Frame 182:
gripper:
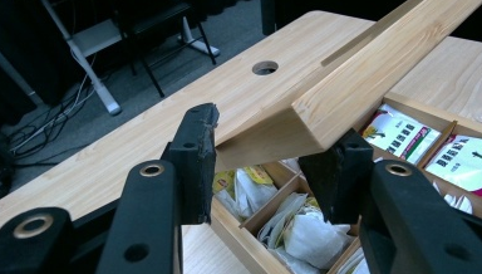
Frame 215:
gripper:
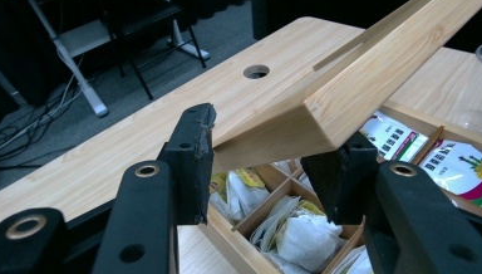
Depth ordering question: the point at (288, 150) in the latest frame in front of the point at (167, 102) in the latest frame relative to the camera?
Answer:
Yes
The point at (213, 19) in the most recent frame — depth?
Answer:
2454mm
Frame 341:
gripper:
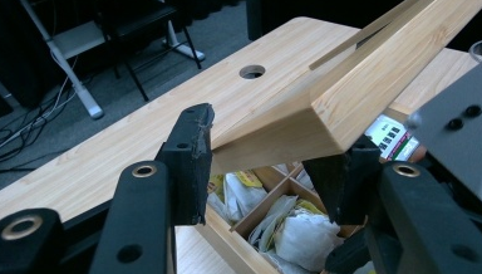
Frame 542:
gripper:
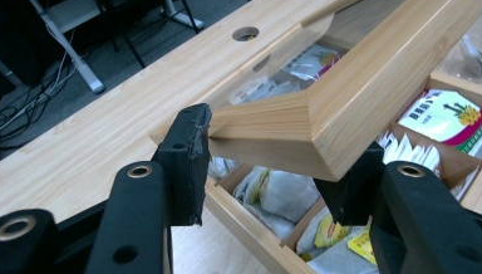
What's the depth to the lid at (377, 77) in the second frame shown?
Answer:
72mm
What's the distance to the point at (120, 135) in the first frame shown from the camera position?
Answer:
449mm
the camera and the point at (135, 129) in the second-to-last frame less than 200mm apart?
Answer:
No
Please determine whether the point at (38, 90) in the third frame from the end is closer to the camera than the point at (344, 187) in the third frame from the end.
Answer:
No
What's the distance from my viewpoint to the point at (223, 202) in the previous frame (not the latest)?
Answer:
261mm
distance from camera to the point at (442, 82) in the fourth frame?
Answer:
245mm
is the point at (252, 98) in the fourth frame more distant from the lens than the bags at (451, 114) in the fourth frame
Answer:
Yes
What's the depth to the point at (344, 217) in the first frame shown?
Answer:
88mm
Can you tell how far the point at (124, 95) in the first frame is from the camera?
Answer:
1802mm
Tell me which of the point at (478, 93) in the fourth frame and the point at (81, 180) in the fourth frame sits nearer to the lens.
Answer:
The point at (478, 93) in the fourth frame
